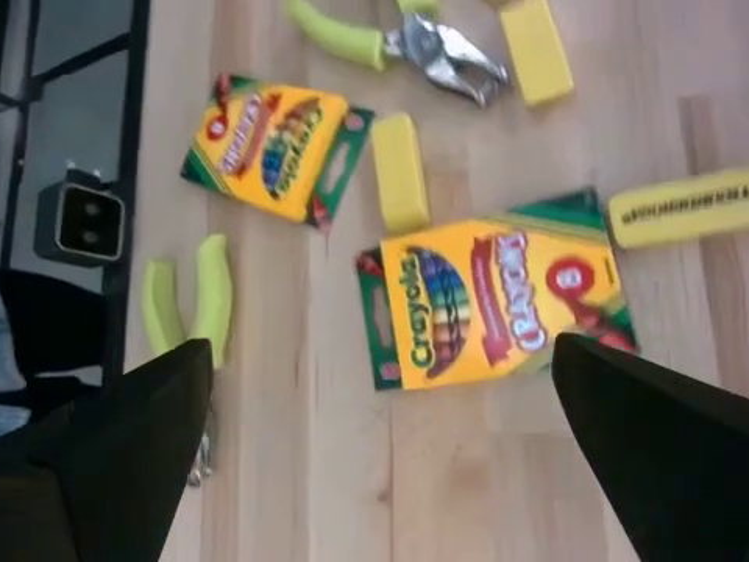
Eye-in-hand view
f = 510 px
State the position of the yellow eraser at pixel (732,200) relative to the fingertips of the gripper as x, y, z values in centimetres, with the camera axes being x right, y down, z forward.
(12.9, -4.7, 7.4)
